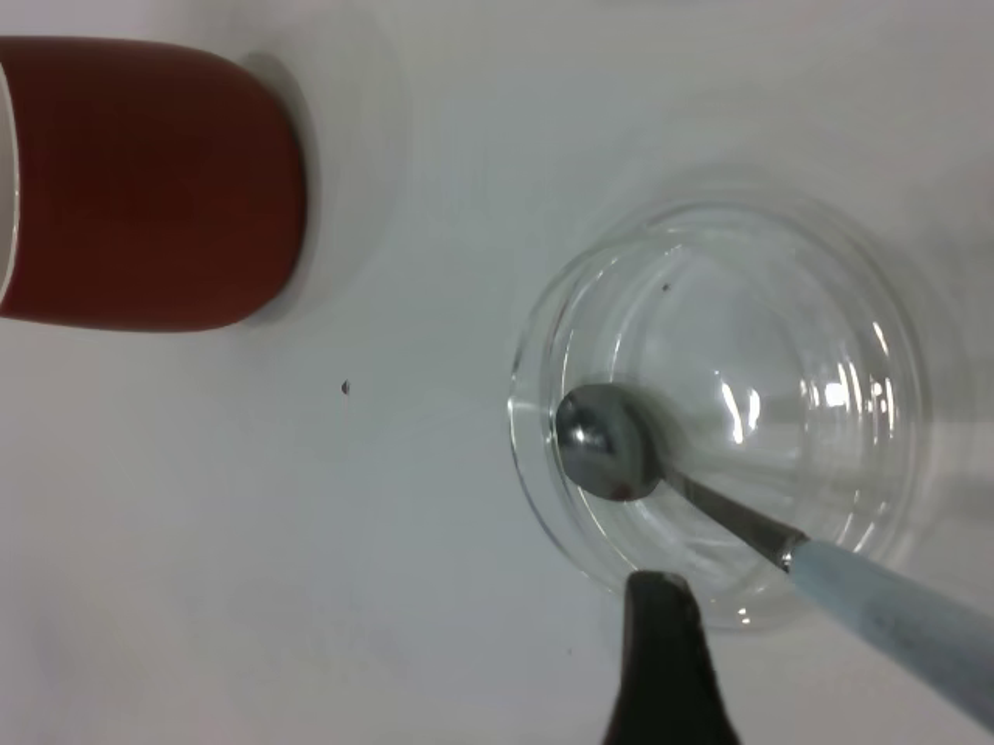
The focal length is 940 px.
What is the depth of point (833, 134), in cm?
18.0
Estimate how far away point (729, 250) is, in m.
0.20
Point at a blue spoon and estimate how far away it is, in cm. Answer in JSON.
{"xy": [604, 443], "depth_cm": 21.5}
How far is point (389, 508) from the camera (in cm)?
29.1
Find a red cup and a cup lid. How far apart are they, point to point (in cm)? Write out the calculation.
Red cup: pixel (148, 187), depth: about 26.9 cm
Cup lid: pixel (777, 311), depth: about 19.0 cm
Gap in the image plane: about 15.9 cm
Depth gap = 26.9 - 19.0 = 7.9 cm
Total distance = sqrt(gap in the image plane^2 + depth gap^2) = sqrt(15.9^2 + 7.9^2) = 17.8 cm
